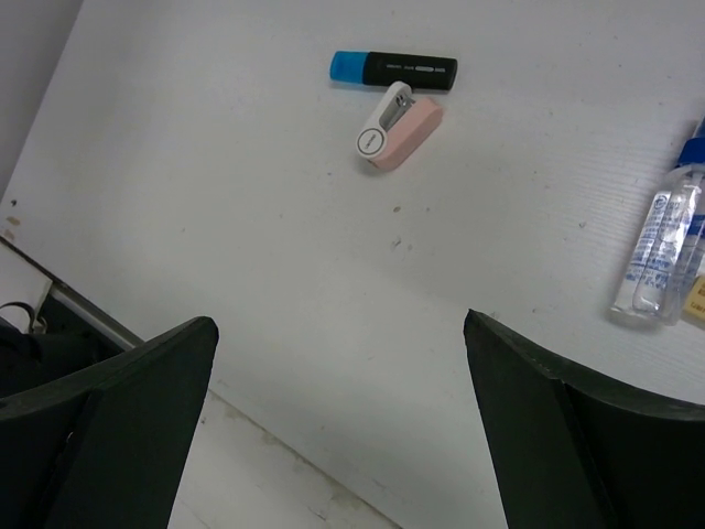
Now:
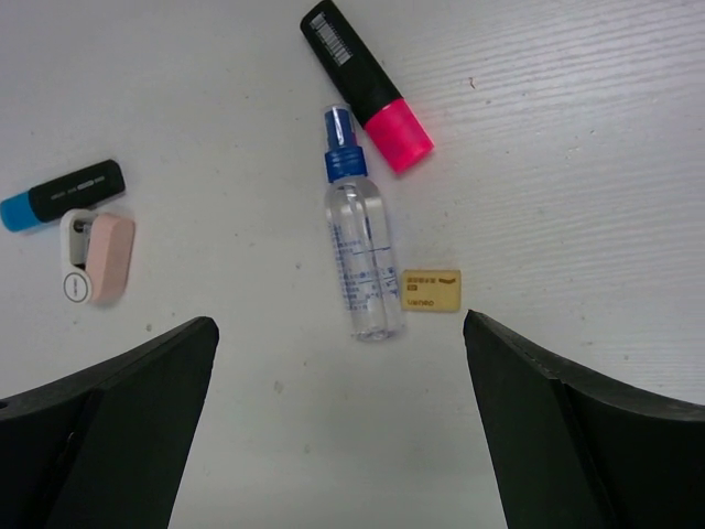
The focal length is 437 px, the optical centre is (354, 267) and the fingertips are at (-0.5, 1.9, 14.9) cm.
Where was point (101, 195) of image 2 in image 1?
[425, 85]
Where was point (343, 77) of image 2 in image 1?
out of view
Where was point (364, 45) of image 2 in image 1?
out of view
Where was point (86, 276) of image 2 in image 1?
[385, 137]
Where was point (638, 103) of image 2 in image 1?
out of view
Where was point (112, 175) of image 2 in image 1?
[451, 72]
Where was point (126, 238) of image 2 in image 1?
[431, 127]
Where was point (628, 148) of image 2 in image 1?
out of view
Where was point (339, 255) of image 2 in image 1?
[652, 232]
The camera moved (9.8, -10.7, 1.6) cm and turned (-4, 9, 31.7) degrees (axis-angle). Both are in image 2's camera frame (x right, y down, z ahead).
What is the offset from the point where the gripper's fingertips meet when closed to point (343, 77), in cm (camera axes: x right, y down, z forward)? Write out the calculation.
In image 1: out of view, so can't triangulate
Depth by eye ≈ 24.1 cm
Right of the camera = (x - centre x) * depth / focal length = (343 - 354) * 24.1 / 437 = -0.6 cm
Down from the camera = (y - centre y) * depth / focal length = (77 - 267) * 24.1 / 437 = -10.5 cm
From the fingertips = (right, down, depth) - fingertips = (-0.6, -10.5, 24.1) - (-0.5, 1.9, 14.9) = (-0.1, -12.4, 9.2) cm
Would closing now pinch that exact spot? no
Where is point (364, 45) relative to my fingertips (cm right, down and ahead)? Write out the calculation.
In image 1: out of view, so can't triangulate
Depth by eye ≈ 24.0 cm
Right of the camera = (x - centre x) * depth / focal length = (364 - 354) * 24.0 / 437 = 0.5 cm
Down from the camera = (y - centre y) * depth / focal length = (45 - 267) * 24.0 / 437 = -12.2 cm
From the fingertips = (right, down, depth) - fingertips = (0.5, -12.2, 24.0) - (-0.5, 1.9, 14.9) = (1.0, -14.1, 9.1) cm
Would closing now pinch that exact spot? no
